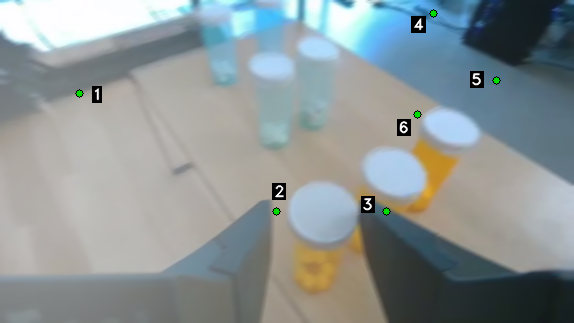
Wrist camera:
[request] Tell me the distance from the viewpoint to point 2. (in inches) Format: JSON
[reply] {"answer_in": 7.1}
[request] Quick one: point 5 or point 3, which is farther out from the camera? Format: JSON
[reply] {"answer": "point 5"}
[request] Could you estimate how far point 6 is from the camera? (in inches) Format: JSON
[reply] {"answer_in": 9.5}
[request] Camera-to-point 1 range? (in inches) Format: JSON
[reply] {"answer_in": 19.1}
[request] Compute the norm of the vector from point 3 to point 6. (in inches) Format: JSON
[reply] {"answer_in": 6.9}
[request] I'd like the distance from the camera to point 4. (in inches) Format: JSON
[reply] {"answer_in": 107.2}
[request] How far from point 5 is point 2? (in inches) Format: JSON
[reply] {"answer_in": 96.2}
